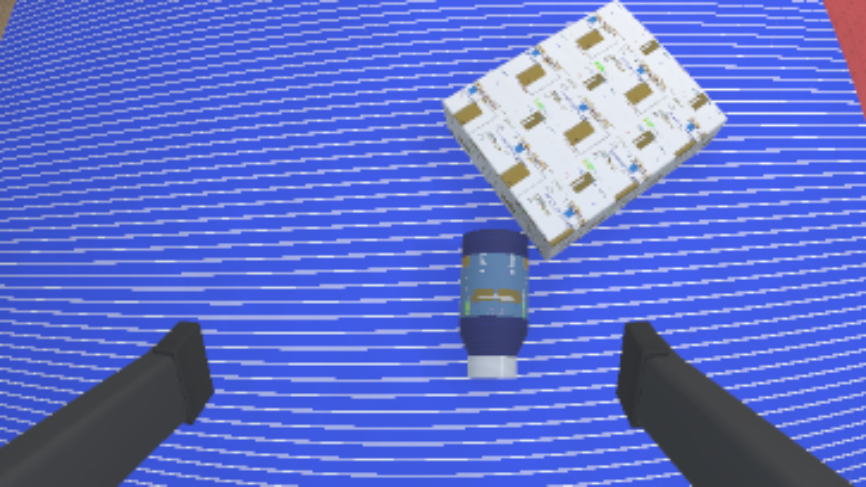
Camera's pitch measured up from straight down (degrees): 16°
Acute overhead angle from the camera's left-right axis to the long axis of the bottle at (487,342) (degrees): 87°
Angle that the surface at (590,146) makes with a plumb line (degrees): 90°
